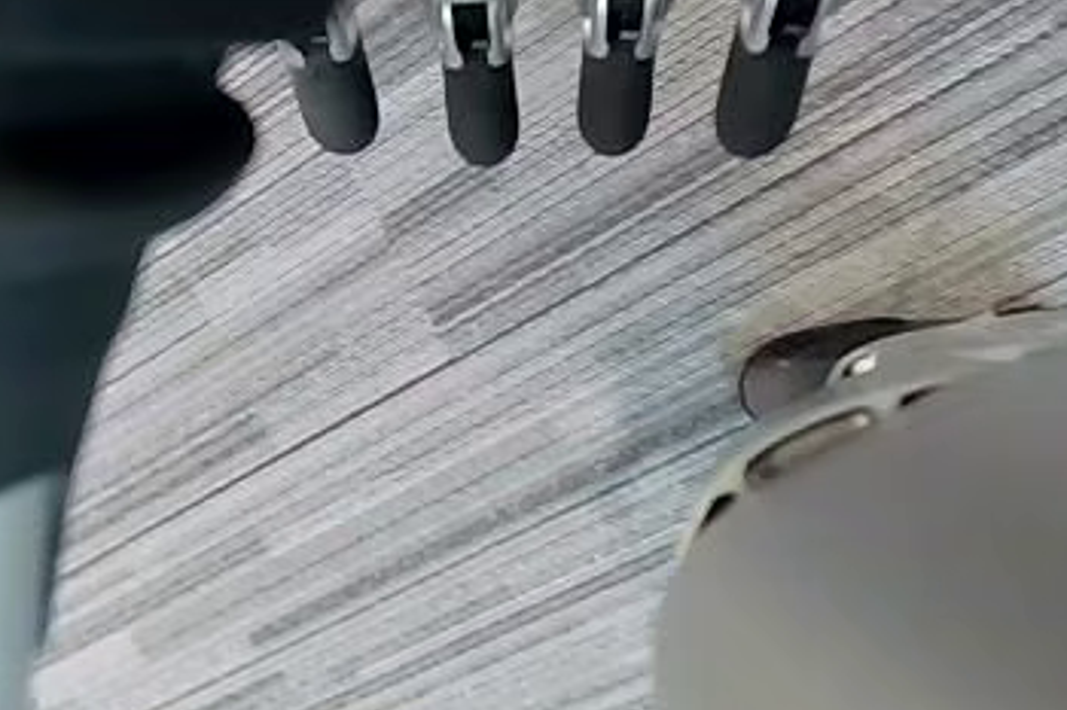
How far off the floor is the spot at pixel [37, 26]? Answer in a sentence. It's 0.539m up.
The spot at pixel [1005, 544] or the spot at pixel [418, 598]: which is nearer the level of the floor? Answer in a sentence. It's the spot at pixel [418, 598].
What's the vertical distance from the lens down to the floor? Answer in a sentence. It's 0.590m up.
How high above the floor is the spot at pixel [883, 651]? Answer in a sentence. Its height is 0.436m.
